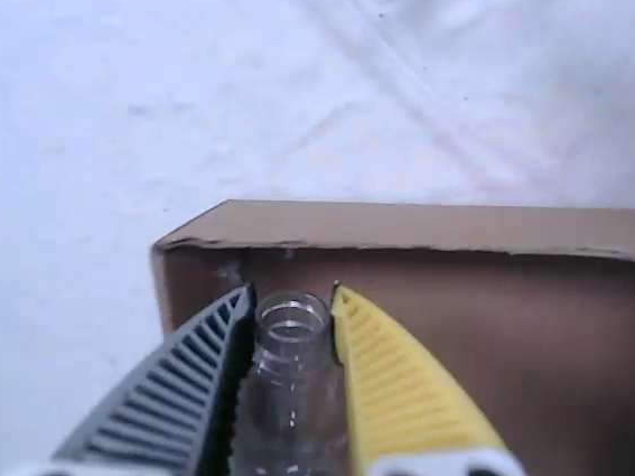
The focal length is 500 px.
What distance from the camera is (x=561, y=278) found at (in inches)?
6.52

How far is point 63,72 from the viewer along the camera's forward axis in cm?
18.9

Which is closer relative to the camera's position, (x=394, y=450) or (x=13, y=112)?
(x=394, y=450)

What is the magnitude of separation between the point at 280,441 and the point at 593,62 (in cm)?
13.8

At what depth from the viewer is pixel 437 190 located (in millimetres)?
170

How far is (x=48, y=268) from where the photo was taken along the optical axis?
0.715 feet

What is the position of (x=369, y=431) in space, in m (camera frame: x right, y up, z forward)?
(0.009, -0.035, 0.092)

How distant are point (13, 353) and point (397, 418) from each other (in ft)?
0.704

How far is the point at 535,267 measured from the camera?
166mm

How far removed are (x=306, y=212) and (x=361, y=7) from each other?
67 millimetres

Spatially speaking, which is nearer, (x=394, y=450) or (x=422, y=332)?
(x=394, y=450)

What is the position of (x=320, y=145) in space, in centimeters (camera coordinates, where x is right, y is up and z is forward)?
(0.1, 3.2, 17.4)

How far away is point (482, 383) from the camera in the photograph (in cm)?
18.3

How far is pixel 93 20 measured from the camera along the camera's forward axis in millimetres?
179

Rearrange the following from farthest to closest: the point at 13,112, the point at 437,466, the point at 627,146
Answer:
the point at 13,112 > the point at 627,146 > the point at 437,466

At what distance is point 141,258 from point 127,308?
2.5 cm

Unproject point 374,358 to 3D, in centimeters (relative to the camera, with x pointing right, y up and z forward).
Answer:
(1.3, -2.7, 11.3)

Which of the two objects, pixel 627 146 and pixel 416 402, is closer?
pixel 416 402

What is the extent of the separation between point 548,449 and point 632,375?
0.040 m

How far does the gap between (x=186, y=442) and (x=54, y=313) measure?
16.9 centimetres

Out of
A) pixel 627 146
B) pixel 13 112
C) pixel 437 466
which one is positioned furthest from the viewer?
pixel 13 112

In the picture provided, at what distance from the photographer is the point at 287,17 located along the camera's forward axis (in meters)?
0.164

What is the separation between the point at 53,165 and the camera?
0.202 meters
